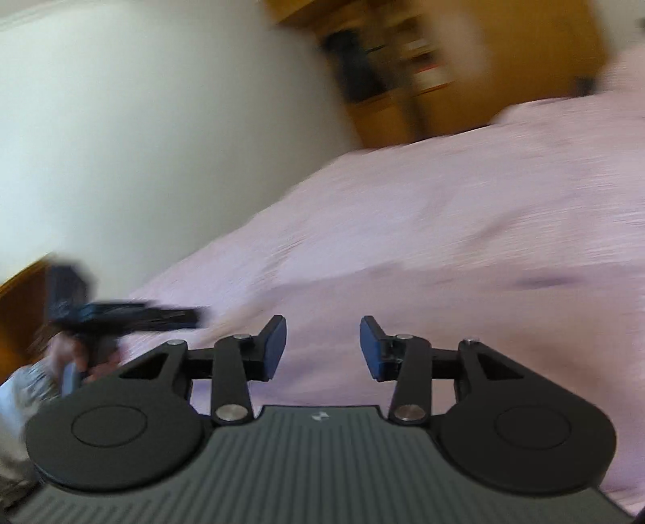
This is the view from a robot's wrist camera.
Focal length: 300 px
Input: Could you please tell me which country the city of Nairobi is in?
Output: Kenya
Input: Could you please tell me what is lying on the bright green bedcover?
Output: The bedcover is pale pink, not green.
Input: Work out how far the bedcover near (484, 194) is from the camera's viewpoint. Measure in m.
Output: About 0.609m
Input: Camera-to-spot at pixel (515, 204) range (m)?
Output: About 0.505m
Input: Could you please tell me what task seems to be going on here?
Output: Possibly making or straightening a bed
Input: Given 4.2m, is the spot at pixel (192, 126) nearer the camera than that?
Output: Yes
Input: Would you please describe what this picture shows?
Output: A dark gripper with two open jaws faces a pale pink bedcover, with a hand holding another dark device at the left and wooden furniture against a pale wall behind.
